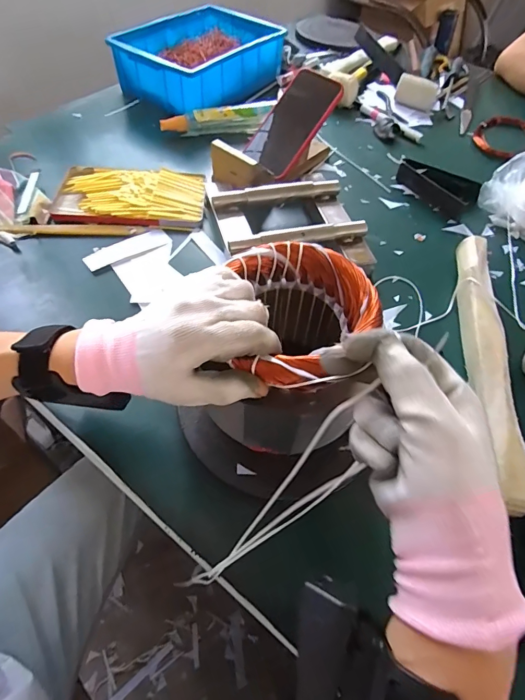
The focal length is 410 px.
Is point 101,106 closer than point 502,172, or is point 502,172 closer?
point 502,172

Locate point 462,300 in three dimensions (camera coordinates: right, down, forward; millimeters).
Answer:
(230, -57, 467)

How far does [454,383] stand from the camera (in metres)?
0.214

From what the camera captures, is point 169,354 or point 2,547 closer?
point 169,354

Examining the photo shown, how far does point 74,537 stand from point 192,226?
42.2cm

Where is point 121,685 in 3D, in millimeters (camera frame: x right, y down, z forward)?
(-284, 675, 817)

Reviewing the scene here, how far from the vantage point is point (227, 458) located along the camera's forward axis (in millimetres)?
356

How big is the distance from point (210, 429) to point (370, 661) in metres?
0.214

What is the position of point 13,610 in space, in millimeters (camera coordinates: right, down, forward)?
(-271, 284, 443)

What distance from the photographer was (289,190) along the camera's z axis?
54.1 cm

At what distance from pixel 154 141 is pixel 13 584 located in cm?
67.3

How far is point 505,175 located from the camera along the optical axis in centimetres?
58.4

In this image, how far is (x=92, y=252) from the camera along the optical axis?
50.5 cm

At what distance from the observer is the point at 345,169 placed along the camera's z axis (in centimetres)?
65.5

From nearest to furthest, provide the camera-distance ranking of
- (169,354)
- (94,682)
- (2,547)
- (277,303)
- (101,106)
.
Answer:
(169,354) → (277,303) → (2,547) → (101,106) → (94,682)

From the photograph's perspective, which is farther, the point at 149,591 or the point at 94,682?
the point at 149,591

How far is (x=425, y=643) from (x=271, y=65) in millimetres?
926

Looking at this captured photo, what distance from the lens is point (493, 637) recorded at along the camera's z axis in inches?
6.45

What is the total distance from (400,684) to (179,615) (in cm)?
86.9

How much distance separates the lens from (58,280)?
1.558ft

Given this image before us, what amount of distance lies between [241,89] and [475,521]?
813 millimetres

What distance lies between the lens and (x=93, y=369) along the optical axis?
0.935 ft

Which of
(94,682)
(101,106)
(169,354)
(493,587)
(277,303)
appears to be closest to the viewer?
(493,587)
